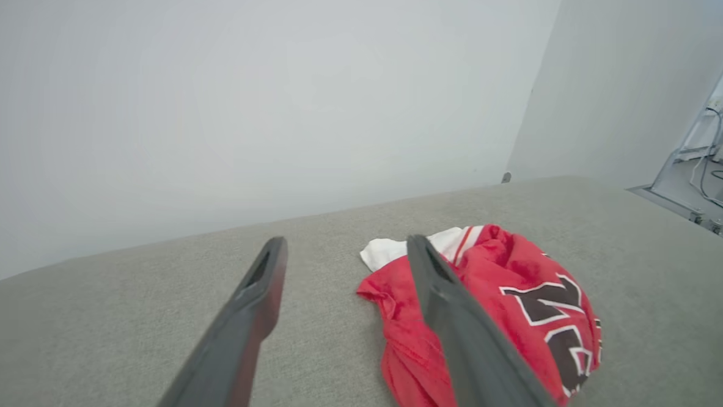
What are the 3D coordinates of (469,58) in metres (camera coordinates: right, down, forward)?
(0.210, -0.285, 0.590)

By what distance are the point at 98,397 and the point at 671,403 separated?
1.564 feet

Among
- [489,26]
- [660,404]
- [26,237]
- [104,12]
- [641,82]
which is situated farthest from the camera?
[641,82]

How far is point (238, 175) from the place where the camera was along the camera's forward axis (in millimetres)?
518

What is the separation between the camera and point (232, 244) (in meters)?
0.392

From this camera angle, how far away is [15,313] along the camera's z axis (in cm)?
28.3

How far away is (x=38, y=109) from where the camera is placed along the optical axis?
1.184 feet

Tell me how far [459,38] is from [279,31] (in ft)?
1.099

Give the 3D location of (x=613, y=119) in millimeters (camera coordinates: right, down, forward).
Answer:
(782, -261, 930)

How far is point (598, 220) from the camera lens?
495 millimetres

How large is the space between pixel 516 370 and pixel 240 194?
54.2 cm

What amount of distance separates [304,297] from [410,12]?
480 mm

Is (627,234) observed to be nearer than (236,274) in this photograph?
No

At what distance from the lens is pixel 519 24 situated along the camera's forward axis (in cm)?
59.6

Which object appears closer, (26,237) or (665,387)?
(665,387)

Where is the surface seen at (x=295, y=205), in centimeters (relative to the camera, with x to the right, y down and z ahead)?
(-13.2, 0.3, 59.5)

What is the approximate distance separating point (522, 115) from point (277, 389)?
75.6 cm

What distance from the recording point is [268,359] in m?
0.253

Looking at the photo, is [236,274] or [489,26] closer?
[236,274]

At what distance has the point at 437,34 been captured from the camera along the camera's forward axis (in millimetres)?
538

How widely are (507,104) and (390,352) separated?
646mm

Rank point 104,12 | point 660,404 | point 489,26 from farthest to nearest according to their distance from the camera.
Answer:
point 489,26 > point 104,12 > point 660,404

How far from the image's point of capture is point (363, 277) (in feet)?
1.116
